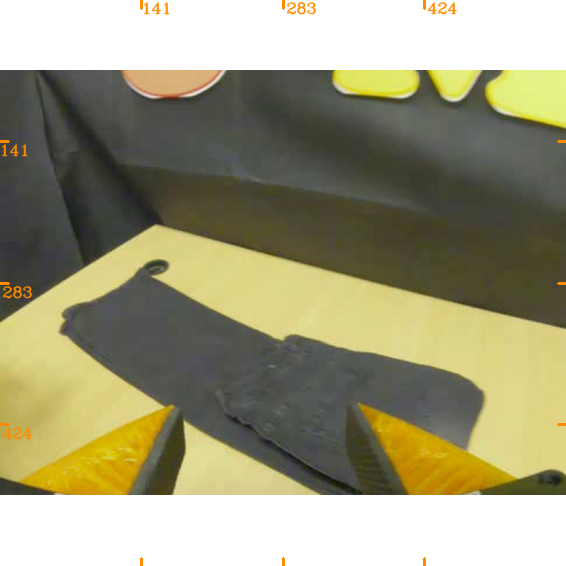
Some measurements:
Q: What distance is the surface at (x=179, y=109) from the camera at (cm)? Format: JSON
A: {"estimate_cm": 55.6}
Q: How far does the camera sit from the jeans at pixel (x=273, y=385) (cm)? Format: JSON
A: {"estimate_cm": 39.3}
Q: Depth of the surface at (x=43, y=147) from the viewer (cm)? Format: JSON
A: {"estimate_cm": 63.2}
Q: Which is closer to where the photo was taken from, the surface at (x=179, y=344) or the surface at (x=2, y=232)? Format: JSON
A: {"estimate": "surface at (x=179, y=344)"}
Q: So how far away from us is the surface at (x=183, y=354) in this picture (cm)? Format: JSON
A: {"estimate_cm": 47.3}
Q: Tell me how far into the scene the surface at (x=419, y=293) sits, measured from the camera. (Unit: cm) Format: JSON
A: {"estimate_cm": 63.0}
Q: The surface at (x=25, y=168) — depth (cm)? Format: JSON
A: {"estimate_cm": 65.8}
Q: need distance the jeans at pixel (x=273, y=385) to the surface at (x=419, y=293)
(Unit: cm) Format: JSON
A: {"estimate_cm": 35.9}
